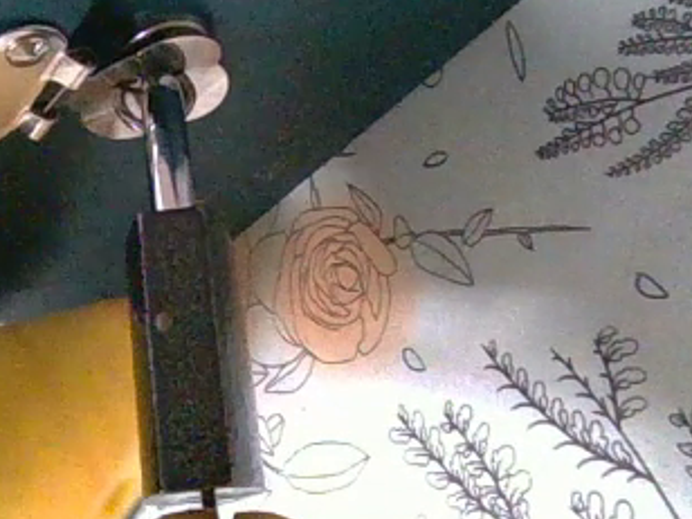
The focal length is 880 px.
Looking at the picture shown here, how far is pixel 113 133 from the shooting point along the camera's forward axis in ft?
0.340

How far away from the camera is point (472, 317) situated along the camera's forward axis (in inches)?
5.02

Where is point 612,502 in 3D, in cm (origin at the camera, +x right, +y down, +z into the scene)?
(3.2, 2.9, 11.4)

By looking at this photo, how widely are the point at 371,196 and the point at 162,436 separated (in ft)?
0.214

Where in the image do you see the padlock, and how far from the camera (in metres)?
[194, 351], 0.087 metres

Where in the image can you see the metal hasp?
(73, 75)

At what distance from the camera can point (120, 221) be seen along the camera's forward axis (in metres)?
0.133

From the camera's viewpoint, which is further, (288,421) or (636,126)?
(288,421)

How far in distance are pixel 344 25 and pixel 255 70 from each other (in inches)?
0.49

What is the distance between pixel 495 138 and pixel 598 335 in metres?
0.030

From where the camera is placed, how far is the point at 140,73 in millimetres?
95

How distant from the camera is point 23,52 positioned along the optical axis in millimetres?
84

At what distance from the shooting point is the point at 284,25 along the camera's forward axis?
0.343 feet

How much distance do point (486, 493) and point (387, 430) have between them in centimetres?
1.9

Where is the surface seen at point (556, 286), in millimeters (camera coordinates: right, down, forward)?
(27, 3, 119)

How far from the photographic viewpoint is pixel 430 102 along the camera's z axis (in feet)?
0.435

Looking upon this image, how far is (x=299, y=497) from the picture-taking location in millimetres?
153

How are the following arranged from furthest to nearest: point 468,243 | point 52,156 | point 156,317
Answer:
point 468,243 > point 52,156 > point 156,317
